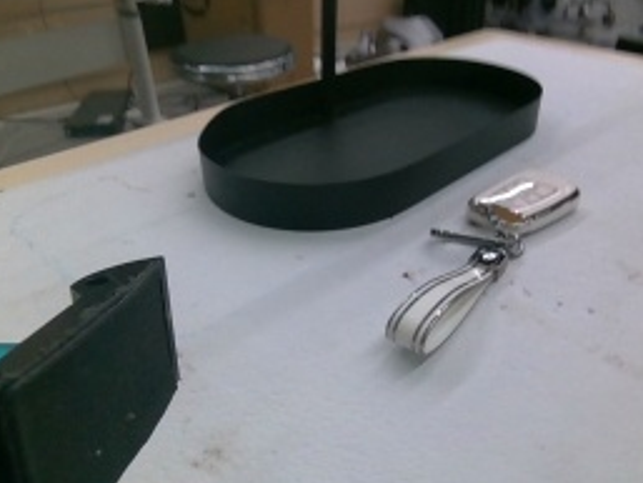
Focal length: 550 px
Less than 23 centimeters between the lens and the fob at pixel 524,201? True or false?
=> false
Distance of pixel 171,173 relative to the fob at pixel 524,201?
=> That's roughly 23.4 centimeters.
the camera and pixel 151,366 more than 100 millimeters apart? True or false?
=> false
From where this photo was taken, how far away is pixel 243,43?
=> 146.2 centimeters or so.
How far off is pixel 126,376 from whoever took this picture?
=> Depth: 7.5 centimeters.
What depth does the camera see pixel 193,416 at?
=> Around 20.8 centimeters.
